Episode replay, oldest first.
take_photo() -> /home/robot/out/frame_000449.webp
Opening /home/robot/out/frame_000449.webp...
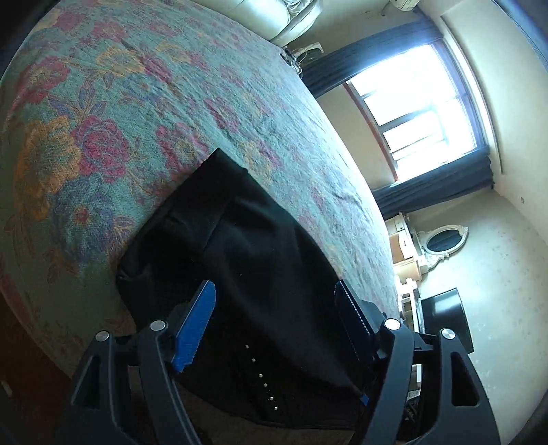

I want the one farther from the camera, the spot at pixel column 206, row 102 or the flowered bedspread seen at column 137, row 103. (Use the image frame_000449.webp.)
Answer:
the spot at pixel column 206, row 102
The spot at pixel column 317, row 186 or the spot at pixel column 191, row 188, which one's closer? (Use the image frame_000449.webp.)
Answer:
the spot at pixel column 191, row 188
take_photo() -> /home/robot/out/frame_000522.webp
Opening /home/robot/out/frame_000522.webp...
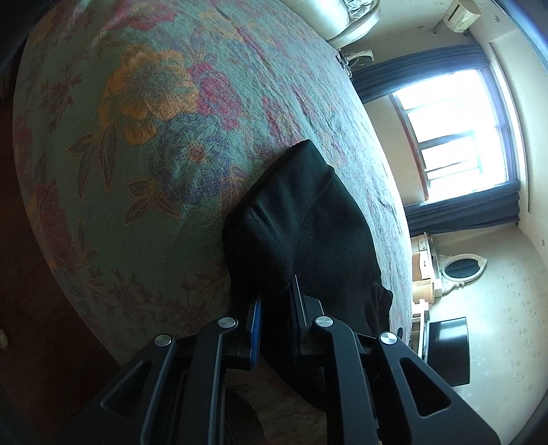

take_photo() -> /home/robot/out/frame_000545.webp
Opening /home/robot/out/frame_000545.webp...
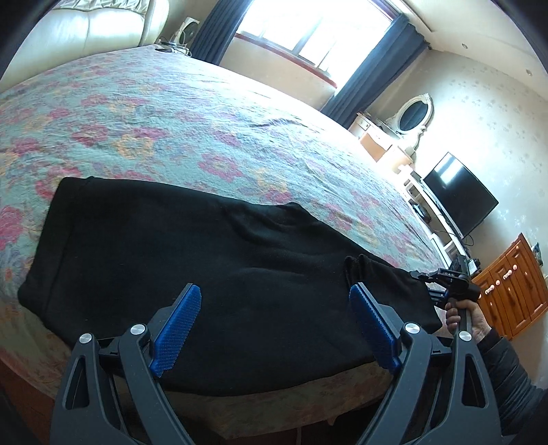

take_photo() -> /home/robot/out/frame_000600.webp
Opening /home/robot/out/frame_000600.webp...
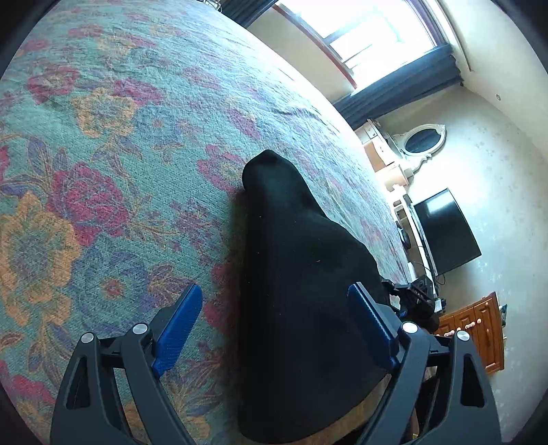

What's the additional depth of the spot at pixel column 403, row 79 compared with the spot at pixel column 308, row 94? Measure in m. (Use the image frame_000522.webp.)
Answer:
1.781 m
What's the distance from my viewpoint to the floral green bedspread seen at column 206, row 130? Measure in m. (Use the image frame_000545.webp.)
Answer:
0.369 m
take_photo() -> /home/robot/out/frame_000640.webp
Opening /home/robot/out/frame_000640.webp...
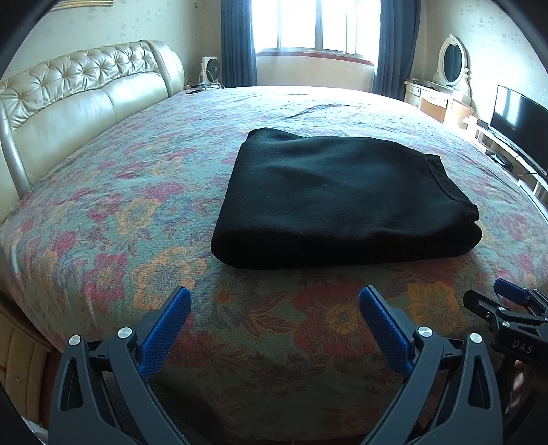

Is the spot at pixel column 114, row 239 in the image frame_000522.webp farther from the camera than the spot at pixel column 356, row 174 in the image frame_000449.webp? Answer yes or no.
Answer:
no
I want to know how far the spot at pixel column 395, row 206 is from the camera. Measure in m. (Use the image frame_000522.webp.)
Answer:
0.882 m
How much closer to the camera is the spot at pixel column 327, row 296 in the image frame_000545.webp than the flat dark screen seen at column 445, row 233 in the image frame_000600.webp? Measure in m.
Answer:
1.339 m
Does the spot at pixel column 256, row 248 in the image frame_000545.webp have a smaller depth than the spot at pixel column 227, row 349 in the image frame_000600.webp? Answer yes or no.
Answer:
no
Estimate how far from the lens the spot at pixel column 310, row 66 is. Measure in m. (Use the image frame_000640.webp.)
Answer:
2.465 m
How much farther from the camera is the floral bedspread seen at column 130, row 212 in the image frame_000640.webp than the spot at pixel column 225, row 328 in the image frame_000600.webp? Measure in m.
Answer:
0.086 m
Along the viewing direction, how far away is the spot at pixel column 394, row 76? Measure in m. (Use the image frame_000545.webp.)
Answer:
2.366 m
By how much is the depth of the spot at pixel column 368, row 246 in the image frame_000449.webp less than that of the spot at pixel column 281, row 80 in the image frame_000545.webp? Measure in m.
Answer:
1.960 m
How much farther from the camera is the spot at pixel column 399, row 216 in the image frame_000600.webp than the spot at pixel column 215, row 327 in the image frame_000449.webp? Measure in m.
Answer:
1.990 m
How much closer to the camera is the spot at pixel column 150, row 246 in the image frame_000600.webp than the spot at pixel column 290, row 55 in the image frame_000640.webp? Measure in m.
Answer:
2.257 m
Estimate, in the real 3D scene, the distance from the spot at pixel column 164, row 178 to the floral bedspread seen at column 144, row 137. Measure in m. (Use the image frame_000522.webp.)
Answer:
0.028 m
